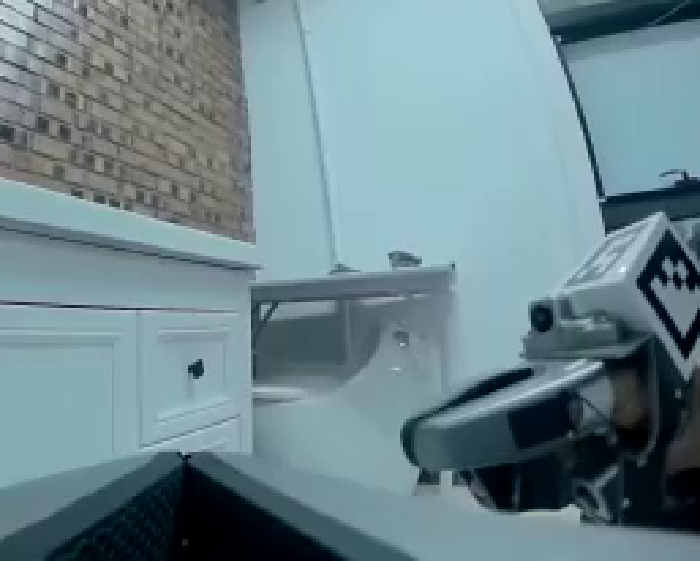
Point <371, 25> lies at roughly 1712 mm from the camera.
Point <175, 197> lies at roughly 1321 mm from the camera.
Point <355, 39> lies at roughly 1731 mm from the camera.
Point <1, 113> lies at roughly 686 mm from the camera.
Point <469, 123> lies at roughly 1597 mm from the camera.
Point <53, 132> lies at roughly 836 mm from the camera.
